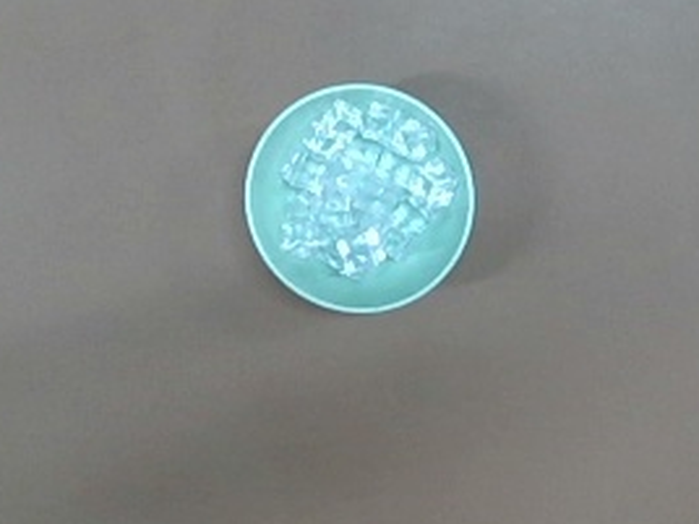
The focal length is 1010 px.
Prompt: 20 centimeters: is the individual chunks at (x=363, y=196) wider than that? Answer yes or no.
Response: no

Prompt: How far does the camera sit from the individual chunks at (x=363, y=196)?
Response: 61.0 centimeters

